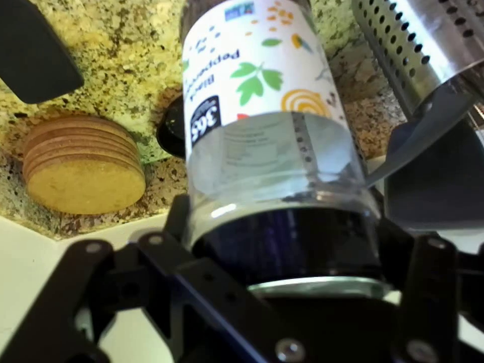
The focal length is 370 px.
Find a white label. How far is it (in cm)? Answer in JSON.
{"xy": [256, 67], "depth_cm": 14.5}
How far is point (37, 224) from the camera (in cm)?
63.9
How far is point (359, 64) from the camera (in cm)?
53.1
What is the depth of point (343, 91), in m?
0.577
